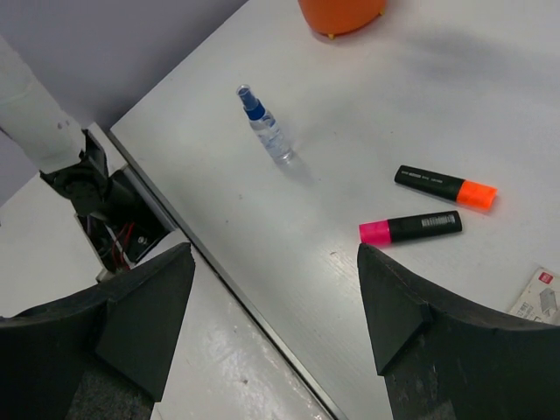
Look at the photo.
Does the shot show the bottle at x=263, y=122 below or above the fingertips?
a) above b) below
a
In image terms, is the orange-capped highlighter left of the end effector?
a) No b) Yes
a
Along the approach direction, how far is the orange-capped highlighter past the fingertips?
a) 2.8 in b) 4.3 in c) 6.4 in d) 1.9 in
c
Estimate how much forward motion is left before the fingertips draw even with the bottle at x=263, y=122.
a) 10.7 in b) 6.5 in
a
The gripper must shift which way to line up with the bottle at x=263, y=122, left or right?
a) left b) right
a
